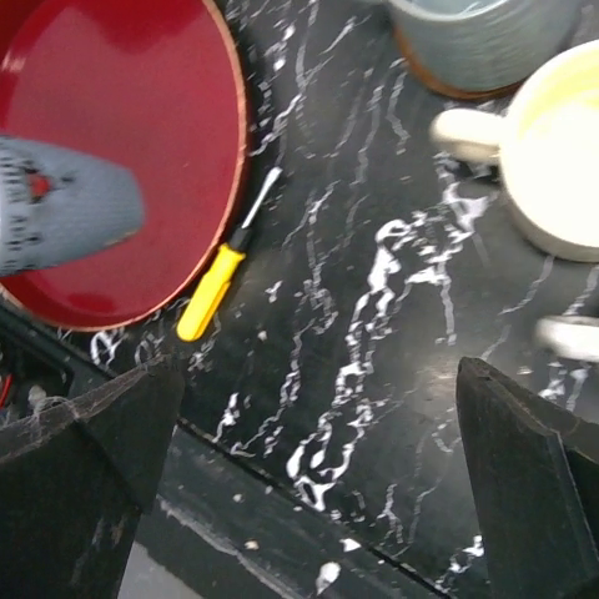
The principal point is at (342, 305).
Compute the offset of the pale grey cup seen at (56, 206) from the fingertips (where they meet when closed) in the camera frame, x right, y down, z forward, in cm.
Answer:
-12.9, -6.5, 10.8
How would the fingertips need to move, in cm along the camera axes x right, y down, z forward, to reach the pale grey mug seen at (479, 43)? Give x, y, z.
Answer:
7.6, -14.8, 11.9
